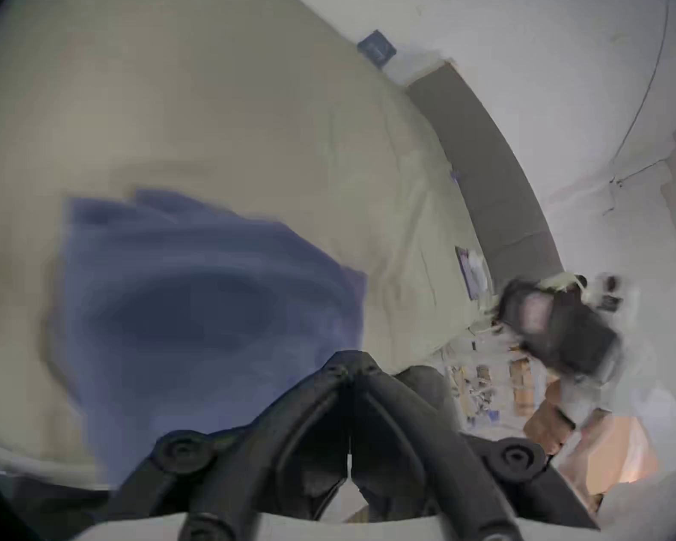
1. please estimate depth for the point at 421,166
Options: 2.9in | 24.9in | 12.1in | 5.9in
24.9in
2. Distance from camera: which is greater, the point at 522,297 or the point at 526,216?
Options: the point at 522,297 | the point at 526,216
the point at 526,216
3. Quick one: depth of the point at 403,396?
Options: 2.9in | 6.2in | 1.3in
2.9in
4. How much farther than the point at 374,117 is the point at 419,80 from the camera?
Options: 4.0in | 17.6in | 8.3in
17.6in
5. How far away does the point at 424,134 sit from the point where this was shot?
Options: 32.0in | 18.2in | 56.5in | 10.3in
32.0in
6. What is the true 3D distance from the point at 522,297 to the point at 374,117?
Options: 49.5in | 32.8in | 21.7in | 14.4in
21.7in
